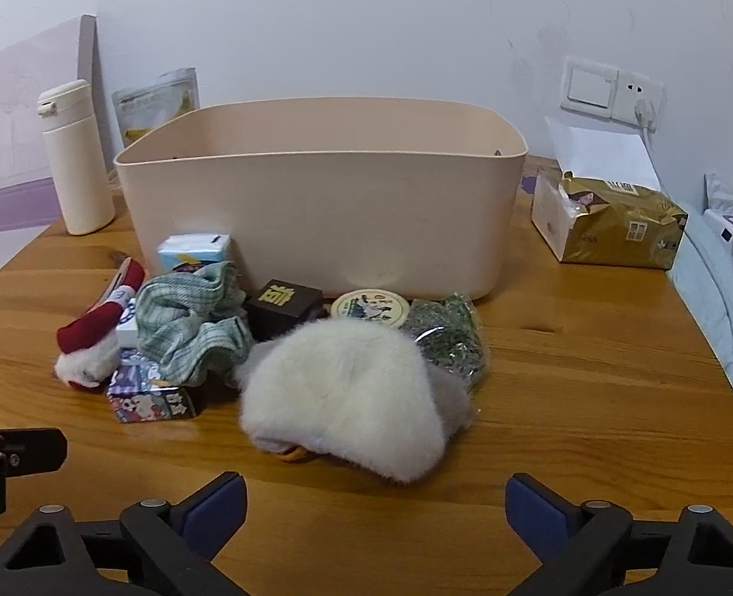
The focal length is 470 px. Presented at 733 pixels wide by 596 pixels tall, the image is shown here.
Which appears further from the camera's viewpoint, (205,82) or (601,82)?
(205,82)

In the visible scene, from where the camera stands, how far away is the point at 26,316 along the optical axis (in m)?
0.348

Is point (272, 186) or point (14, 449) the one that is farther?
point (272, 186)

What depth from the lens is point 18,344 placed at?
31.3 centimetres

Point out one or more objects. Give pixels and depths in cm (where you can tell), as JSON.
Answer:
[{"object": "green packet", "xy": [452, 331], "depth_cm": 27.2}, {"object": "gold package", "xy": [617, 225], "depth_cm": 37.5}, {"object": "beige plastic bin", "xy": [324, 212], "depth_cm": 28.9}, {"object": "tissue pack", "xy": [194, 251], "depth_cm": 28.7}, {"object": "round tin", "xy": [369, 308]}, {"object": "patterned carton", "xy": [152, 401], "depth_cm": 24.2}]

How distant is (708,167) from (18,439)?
3.107ft

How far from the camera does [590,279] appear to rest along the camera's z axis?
0.381 metres

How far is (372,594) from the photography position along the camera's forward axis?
0.550ft

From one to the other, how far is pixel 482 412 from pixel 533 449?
0.037 metres

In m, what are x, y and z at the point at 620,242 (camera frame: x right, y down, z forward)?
(0.233, -0.059, 0.385)

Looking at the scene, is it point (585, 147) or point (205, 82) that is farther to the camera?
point (205, 82)

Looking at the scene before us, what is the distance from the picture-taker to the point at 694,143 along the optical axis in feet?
2.073

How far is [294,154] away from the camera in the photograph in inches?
10.42

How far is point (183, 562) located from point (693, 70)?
87.0cm

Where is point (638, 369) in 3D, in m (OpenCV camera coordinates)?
(0.191, 0.044, 0.285)

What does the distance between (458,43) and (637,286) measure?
463 millimetres

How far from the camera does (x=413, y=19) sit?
24.18 inches

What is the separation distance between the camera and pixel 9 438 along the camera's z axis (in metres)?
0.134
